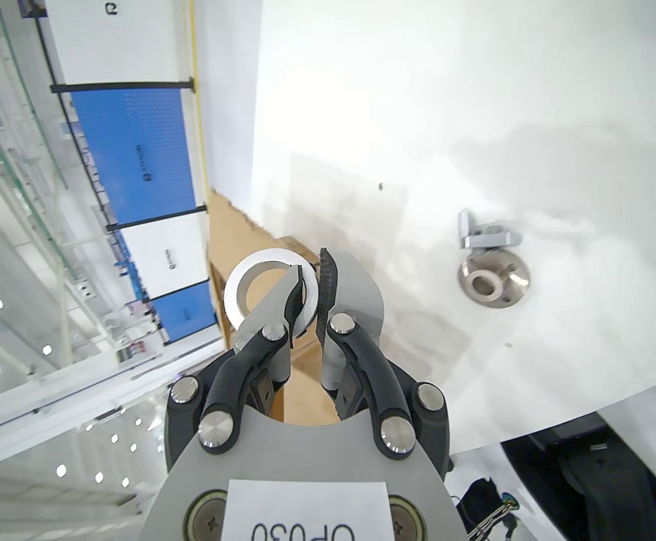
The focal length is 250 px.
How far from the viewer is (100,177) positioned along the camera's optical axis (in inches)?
92.63

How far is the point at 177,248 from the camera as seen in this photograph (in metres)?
3.406

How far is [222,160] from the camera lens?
7.805ft

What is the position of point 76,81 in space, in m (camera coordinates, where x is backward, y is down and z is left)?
(-1.801, -1.448, 1.965)

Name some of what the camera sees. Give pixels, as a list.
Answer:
- metal ring [232,298]

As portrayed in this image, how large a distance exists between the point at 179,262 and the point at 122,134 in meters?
1.832

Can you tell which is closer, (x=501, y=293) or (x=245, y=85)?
(x=501, y=293)

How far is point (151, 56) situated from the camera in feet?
6.589

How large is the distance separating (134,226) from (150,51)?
182.6 centimetres

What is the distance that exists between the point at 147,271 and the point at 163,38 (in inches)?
106.49

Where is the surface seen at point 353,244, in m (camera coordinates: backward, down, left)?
(-0.355, -0.021, -0.053)

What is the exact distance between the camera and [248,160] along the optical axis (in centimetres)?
195.6

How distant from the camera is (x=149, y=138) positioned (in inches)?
94.47

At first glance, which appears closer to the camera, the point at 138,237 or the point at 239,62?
the point at 239,62

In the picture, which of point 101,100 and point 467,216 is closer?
point 467,216

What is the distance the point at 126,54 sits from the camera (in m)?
1.894

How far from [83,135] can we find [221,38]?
154.0cm

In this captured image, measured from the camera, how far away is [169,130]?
2463 mm
